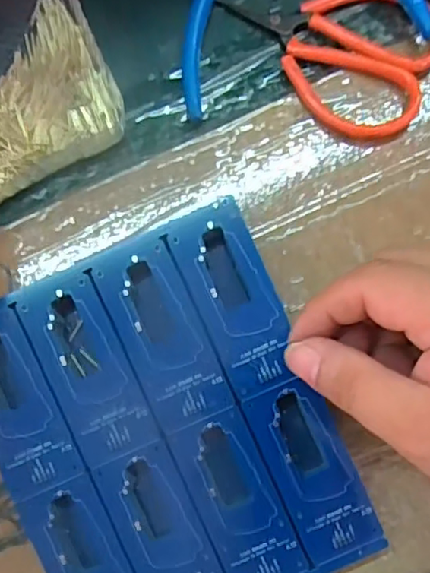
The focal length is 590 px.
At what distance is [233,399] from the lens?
0.287 m

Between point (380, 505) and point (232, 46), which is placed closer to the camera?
point (380, 505)

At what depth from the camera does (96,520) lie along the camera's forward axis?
0.903 feet

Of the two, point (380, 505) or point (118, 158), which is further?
point (118, 158)

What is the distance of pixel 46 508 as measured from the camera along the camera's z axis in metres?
0.277

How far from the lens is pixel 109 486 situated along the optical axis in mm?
279

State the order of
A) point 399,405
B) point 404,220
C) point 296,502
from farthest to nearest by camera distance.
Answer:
point 404,220
point 296,502
point 399,405

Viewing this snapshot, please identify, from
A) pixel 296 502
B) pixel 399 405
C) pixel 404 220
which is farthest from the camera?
pixel 404 220

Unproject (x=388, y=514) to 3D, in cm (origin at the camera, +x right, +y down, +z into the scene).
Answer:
(9.2, 12.0, 29.0)

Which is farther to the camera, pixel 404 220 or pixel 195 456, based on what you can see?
pixel 404 220

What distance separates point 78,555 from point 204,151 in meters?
0.219

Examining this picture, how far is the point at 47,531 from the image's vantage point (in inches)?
10.78

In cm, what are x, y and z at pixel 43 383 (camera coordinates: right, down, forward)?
(-8.5, 5.0, 29.0)

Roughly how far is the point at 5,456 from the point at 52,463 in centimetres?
2.3

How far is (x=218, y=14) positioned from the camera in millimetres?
350

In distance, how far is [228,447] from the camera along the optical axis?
283mm

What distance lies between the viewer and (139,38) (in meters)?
0.345

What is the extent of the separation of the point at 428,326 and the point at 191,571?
0.165m

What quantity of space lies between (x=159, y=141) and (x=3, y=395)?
156 mm

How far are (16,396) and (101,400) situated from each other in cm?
4.3

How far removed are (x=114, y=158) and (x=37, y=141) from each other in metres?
0.039

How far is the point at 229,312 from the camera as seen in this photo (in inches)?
11.68

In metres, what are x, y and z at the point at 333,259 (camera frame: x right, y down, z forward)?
(0.062, -0.011, 0.317)
